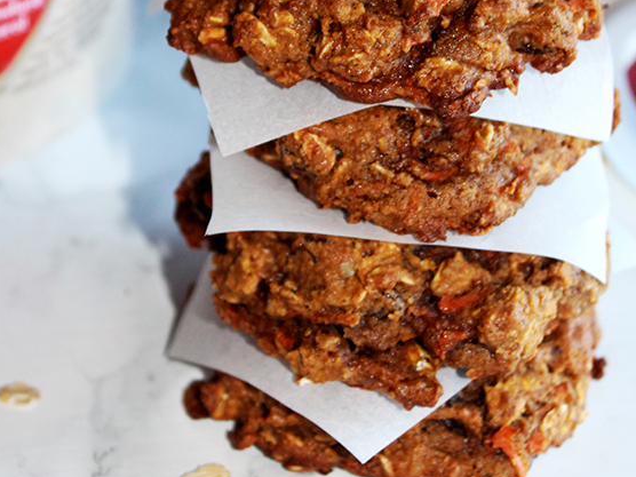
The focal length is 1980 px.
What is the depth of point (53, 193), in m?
0.449
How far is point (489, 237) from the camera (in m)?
0.351
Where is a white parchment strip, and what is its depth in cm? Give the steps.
Pixel: (318, 103)
Opposite edges: (208, 106), (610, 65)
Apparent size = √((610 − 208)² + (106 − 65)²) = 404 px
True size ≈ 7.1 cm
Distance from the camera = focal length × true size / apparent size = 1980 × 7.1 / 404 = 34.8 cm
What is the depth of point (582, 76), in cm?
35.4
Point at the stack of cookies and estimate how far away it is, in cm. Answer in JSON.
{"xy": [392, 158], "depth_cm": 34.3}
